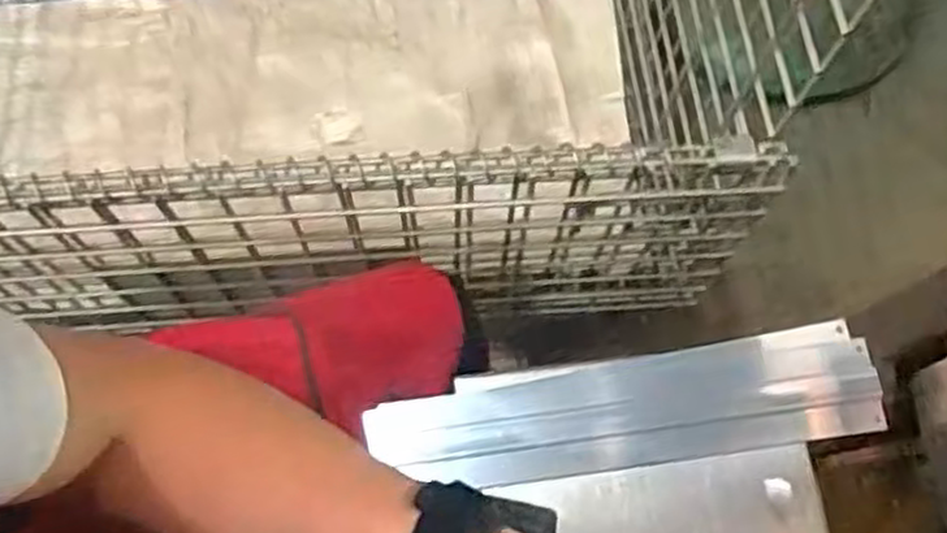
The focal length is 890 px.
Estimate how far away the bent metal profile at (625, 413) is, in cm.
59.5
